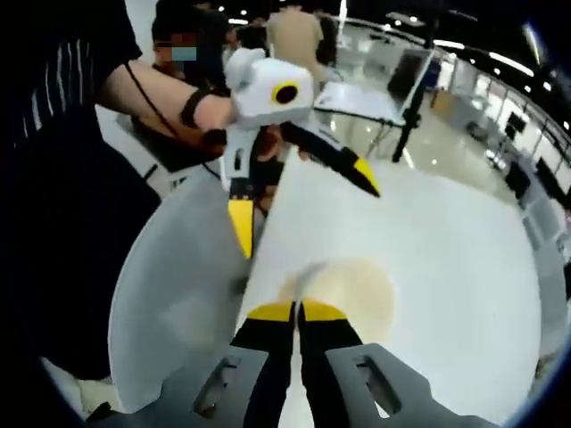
1. Find the real distance, not the image one, between the surface at (258,236) and the surface at (382,160). [inches] Return JSON.
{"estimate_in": 18.2}
2. Find the real distance, not the image one, between the surface at (140,240) and the surface at (293,95). [inches] Return JSON.
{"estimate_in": 9.8}
3. Find the real distance, not the image one, between the surface at (428,288) and the surface at (337,142). [inches] Return JSON.
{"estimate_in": 13.7}
4. How much farther from the viewer is the surface at (140,240) than the surface at (293,95)? [inches] Return JSON.
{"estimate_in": 1.3}
5. which one closer to camera, the surface at (258,236) or the surface at (141,265)? Return JSON.
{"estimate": "surface at (141,265)"}
6. Work out whether the surface at (337,142) or the surface at (382,160) is the more distant one. Return JSON.
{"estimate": "surface at (382,160)"}
7. Tell me if the surface at (428,288) is beyond 7.5 inches from the camera. Return JSON.
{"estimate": true}
